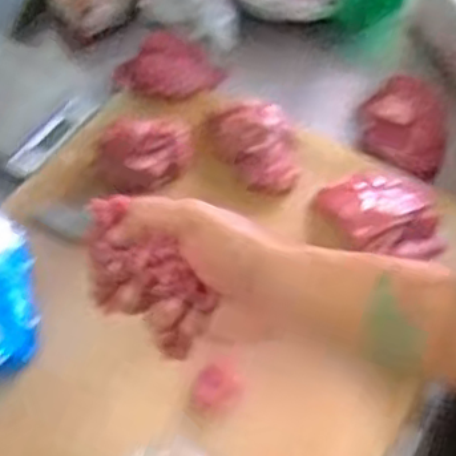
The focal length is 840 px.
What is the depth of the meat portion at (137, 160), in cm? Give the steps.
Edge pixels: (95, 154), (191, 154)
Real span ≈ 8.0 cm
Span in pixels = 191 - 95 = 96 px
Depth = focal length · real span / span in pixels = 840 · 8.0 / 96 = 70.0 cm
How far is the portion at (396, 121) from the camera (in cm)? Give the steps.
Edge pixels: (408, 74), (408, 173)
Real span ≈ 8.6 cm
Span in pixels = 173 - 74 = 99 px
Depth = focal length · real span / span in pixels = 840 · 8.6 / 99 = 73.0 cm
